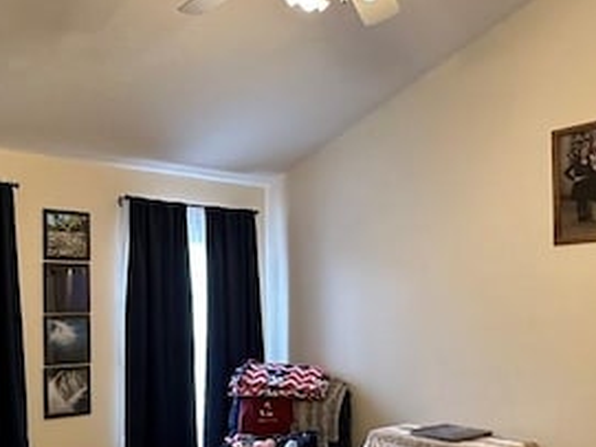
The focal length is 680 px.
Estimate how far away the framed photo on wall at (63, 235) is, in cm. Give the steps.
Opposite edges: (66, 210), (66, 261)
Physical span ≈ 29.7 cm
Span in pixels = 261 − 210 = 51 px
Depth = focal length × physical span / span in pixels = 680 × 29.7 / 51 = 396.0 cm
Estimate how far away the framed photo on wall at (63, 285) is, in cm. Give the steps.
Opposite edges: (66, 263), (66, 313)
Physical span ≈ 28.9 cm
Span in pixels = 313 − 263 = 50 px
Depth = focal length × physical span / span in pixels = 680 × 28.9 / 50 = 393.0 cm
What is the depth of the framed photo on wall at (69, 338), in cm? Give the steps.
Opposite edges: (67, 316), (67, 365)
Physical span ≈ 27.9 cm
Span in pixels = 365 − 316 = 49 px
Depth = focal length × physical span / span in pixels = 680 × 27.9 / 49 = 387.2 cm
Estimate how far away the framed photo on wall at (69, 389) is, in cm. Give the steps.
Opposite edges: (66, 367), (66, 417)
Physical span ≈ 29.0 cm
Span in pixels = 417 − 367 = 50 px
Depth = focal length × physical span / span in pixels = 680 × 29.0 / 50 = 394.4 cm
